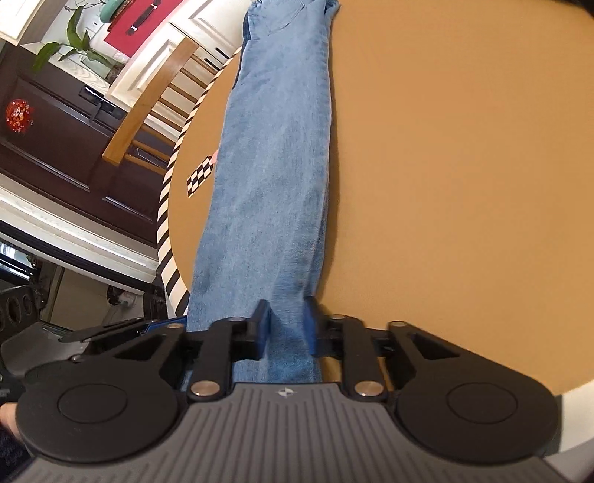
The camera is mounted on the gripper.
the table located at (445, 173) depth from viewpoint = 0.5 feet
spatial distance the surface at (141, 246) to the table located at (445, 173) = 7.6 feet
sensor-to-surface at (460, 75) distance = 0.5 feet
